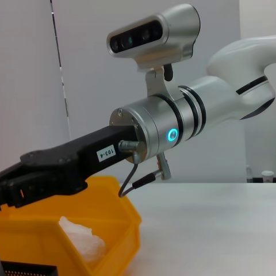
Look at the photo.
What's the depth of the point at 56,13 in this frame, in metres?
It's roughly 0.791 m from the lens.

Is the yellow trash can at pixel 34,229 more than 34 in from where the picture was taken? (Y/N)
N

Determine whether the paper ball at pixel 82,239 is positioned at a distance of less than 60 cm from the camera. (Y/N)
Y

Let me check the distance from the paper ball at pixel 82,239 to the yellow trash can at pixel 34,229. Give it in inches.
Estimated: 3.8 in.

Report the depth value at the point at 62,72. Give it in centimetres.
81.3 cm from the camera.

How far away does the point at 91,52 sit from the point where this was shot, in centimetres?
78.4 cm, roughly.

